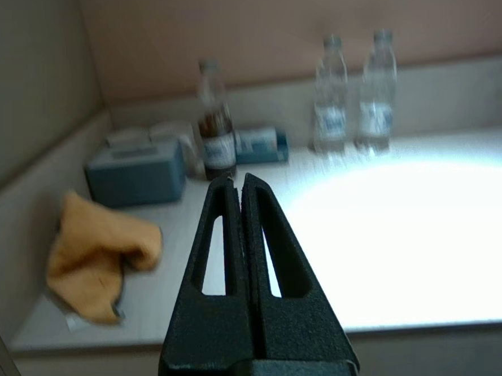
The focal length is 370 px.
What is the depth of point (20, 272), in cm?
44.7
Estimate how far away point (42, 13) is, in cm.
57.7
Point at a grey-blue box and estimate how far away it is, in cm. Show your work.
Position in the image: (134, 176)
Edges: (132, 148), (139, 205)
Span in pixels = √((139 − 132)² + (205 − 148)²) = 57 px
Real span ≈ 10.8 cm
Depth = focal length × real span ÷ span in pixels = 370 × 10.8 ÷ 57 = 70.1 cm
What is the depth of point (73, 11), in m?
0.687
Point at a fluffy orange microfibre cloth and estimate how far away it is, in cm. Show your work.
Position in the image: (107, 239)
Edges: (77, 312), (118, 212)
Span in pixels = √((118 − 77)² + (312 − 212)²) = 108 px
Real span ≈ 14.6 cm
Depth = focal length × real span ÷ span in pixels = 370 × 14.6 ÷ 108 = 50.0 cm
